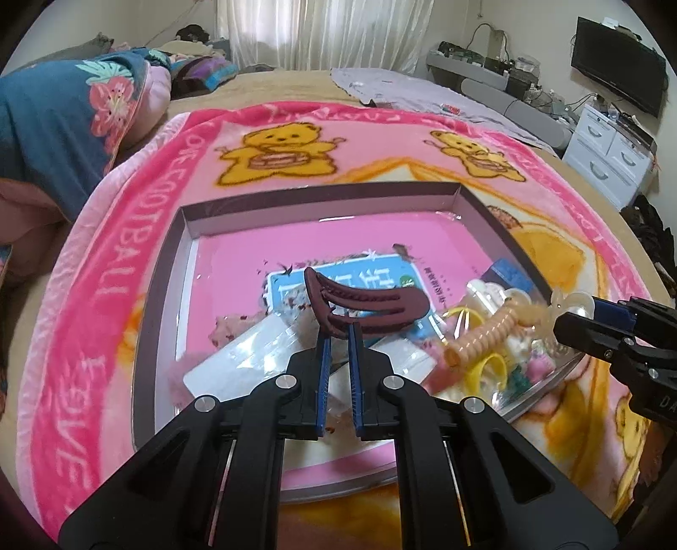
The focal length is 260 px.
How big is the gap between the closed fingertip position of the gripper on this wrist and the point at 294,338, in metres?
0.022

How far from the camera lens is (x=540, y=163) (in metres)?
0.491

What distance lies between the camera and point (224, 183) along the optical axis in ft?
0.971

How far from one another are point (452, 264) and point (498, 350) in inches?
4.13

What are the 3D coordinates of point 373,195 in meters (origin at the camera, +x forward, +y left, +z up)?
(0.255, -0.036, 0.075)

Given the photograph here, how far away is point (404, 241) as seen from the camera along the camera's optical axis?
243mm

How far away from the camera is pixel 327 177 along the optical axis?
31.1 centimetres

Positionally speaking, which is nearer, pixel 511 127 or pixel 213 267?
pixel 213 267

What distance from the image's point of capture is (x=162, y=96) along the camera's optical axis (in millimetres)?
457

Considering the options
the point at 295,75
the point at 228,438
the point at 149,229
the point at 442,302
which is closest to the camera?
the point at 228,438

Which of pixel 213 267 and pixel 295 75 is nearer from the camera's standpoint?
pixel 213 267

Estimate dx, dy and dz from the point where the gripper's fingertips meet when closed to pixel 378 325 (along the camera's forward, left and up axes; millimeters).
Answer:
(11, -23, 4)

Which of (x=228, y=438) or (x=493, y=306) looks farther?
(x=493, y=306)

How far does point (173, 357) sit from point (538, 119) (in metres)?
2.062

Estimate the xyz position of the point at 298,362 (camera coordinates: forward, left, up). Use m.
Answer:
(0.093, 0.015, -0.035)

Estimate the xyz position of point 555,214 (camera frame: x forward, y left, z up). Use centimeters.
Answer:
(32.7, -37.8, 9.5)

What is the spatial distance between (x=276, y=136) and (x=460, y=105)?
0.791 meters

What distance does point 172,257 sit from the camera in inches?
7.26

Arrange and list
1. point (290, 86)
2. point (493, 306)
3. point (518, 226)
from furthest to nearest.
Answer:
point (290, 86) → point (518, 226) → point (493, 306)

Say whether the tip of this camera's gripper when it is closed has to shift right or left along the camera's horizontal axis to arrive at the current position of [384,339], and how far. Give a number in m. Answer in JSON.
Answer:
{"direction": "right", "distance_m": 0.029}

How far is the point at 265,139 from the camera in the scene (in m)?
0.387

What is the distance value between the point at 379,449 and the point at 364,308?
3.38 inches

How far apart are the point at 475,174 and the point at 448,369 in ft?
1.182

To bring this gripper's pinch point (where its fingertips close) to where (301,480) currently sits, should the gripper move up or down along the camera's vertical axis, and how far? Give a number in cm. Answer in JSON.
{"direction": "down", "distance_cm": 8.3}

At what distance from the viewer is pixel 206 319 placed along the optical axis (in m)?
0.176

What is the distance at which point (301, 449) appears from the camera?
0.123 meters

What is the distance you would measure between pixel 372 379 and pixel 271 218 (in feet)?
0.641
